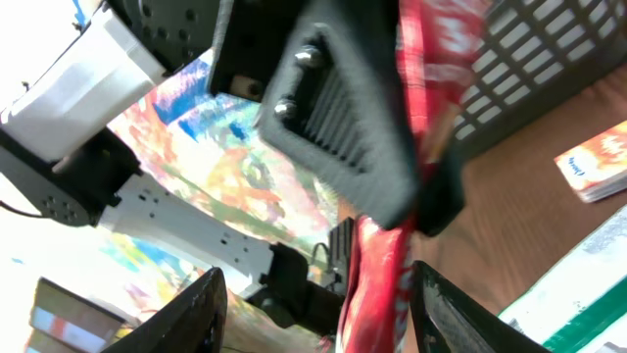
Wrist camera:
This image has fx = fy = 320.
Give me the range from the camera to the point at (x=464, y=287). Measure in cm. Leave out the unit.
35.1
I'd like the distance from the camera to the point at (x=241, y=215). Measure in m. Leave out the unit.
1.193
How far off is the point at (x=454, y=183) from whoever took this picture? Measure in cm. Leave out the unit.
7.2
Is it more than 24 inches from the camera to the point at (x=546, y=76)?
no
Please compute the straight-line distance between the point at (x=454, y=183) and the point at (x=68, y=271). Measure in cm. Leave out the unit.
199.3
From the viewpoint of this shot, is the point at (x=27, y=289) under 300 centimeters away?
yes
